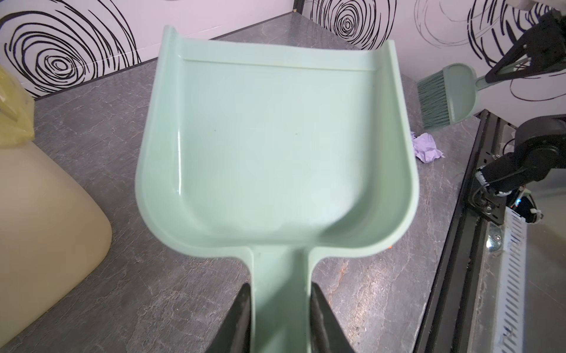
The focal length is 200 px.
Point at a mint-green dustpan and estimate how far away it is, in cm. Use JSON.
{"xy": [276, 146], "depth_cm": 12.5}
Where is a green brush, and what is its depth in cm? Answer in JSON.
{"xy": [441, 95], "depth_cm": 44.6}
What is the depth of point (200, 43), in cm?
12.8
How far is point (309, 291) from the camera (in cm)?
7.8
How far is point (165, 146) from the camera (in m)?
0.111
